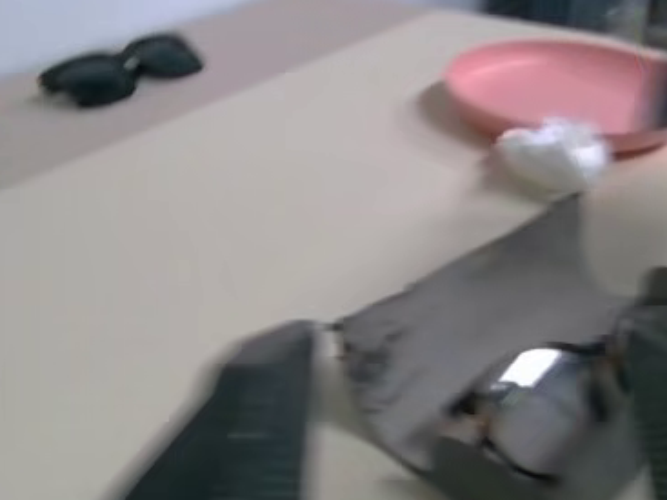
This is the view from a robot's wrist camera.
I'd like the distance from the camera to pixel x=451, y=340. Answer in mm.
285 millimetres.
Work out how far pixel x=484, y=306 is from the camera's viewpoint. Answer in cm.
30.0 centimetres.
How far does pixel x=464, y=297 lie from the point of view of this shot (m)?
0.294 metres.
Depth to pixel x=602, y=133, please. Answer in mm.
451 millimetres.
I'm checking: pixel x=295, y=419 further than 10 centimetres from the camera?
No.
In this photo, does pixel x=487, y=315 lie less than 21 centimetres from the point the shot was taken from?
No.
